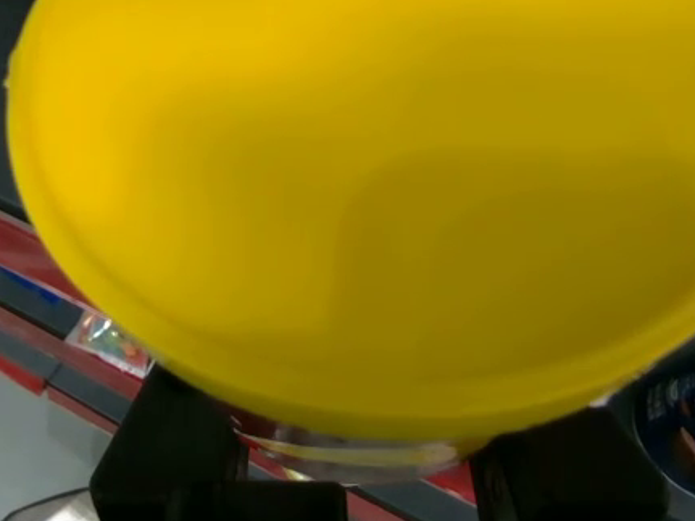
What's the z-distance of the surface at (687, 389) from the camera?
a) 37.5cm
b) 23.1cm
=> b) 23.1cm
From this vantage point, how far off is the surface at (97, 395)?
a) 105.7cm
b) 61.2cm
=> a) 105.7cm
dist the surface at (97, 395) to the surface at (18, 363)?
a) 19.8cm
b) 60.9cm
c) 11.3cm
d) 34.7cm
=> a) 19.8cm
Compute the depth of the surface at (18, 363) in camera coordinates.
a) 108.1cm
b) 155.9cm
c) 224.9cm
=> a) 108.1cm
Looking at this photo, what's the depth of the surface at (52, 376)?
a) 58.3cm
b) 31.7cm
c) 107.1cm
=> c) 107.1cm
From where this photo was taken, how far away is the surface at (50, 460)?
a) 67.4cm
b) 43.0cm
c) 105.5cm
=> c) 105.5cm
For this image, is the surface at (60, 378) less than 200cm away from the camera?
a) No
b) Yes
=> b) Yes
The surface at (50, 460) from the surface at (687, 389), distance?
a) 73.1cm
b) 117.4cm
=> b) 117.4cm
